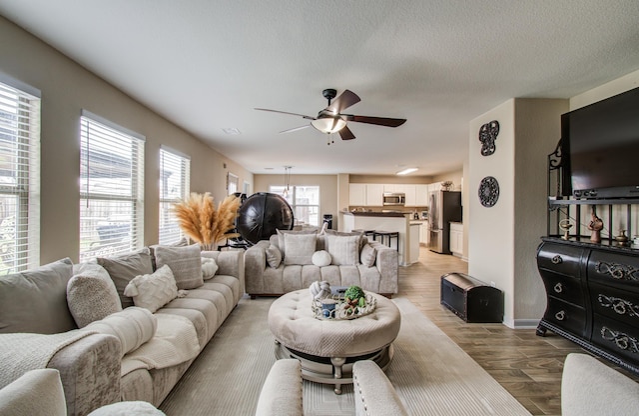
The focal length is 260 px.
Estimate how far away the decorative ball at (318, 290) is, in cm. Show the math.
Edge pixels: (309, 290), (331, 290)
Physical size ≈ 18.6 cm
Size in the image = 331 - 309 = 22 px
Distance from the camera = focal length · physical size / size in the image = 260 · 18.6 / 22 = 219.8 cm
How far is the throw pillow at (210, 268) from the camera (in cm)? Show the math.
Edge pixels: (208, 257), (208, 280)
Physical size ≈ 24.3 cm
Size in the image = 280 - 257 = 23 px
Distance from the camera = focal length · physical size / size in the image = 260 · 24.3 / 23 = 274.7 cm
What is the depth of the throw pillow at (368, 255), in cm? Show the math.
Edge pixels: (368, 243), (368, 267)
Physical size ≈ 32.9 cm
Size in the image = 267 - 243 = 24 px
Distance from the camera = focal length · physical size / size in the image = 260 · 32.9 / 24 = 356.4 cm
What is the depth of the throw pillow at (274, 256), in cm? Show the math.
Edge pixels: (273, 244), (273, 268)
Physical size ≈ 32.4 cm
Size in the image = 268 - 244 = 24 px
Distance from the camera = focal length · physical size / size in the image = 260 · 32.4 / 24 = 351.0 cm
